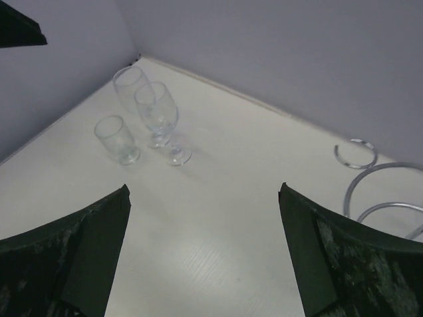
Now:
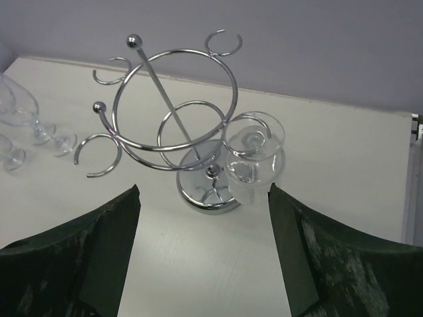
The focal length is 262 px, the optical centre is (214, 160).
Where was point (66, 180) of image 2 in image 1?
[176, 191]
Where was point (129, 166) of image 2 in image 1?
[242, 196]
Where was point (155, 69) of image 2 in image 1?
[277, 105]
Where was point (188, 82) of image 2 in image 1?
[309, 127]
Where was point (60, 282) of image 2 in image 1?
on the gripper
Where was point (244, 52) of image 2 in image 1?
[391, 120]
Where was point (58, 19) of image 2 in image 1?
[201, 38]
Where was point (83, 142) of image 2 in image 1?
[197, 158]
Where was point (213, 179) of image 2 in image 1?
hidden
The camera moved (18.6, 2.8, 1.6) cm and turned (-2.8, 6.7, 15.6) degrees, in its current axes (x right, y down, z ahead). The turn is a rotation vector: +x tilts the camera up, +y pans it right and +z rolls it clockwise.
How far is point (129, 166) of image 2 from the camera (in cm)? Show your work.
Match in image 1: (242, 196)
Lens distortion: small
Corrected for the turn = (242, 196) rotated by (2.8, -6.7, -15.6) degrees = (218, 178)
Parallax in x = 218 - 129 = 89 px
Pixels from centre = 218 - 214 = 4 px
Depth = (focal length × move right - pixels from centre × move ahead) / parallax = (262 × 18.6 - 4 × 1.6) / 89 = (4873.2 - 6.4) / 89 = 4866.8 / 89 = 54.7 cm
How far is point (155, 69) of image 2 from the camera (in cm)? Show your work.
Match in image 1: (277, 105)
Lens distortion: small
Corrected for the turn = (277, 105) rotated by (2.8, -6.7, -15.6) degrees = (228, 82)
Parallax in x = 228 - 155 = 73 px
Pixels from centre = 228 - 214 = 14 px
Depth = (focal length × move right - pixels from centre × move ahead) / parallax = (262 × 18.6 - 14 × 1.6) / 73 = (4873.2 - 22.4) / 73 = 4850.8 / 73 = 66.4 cm
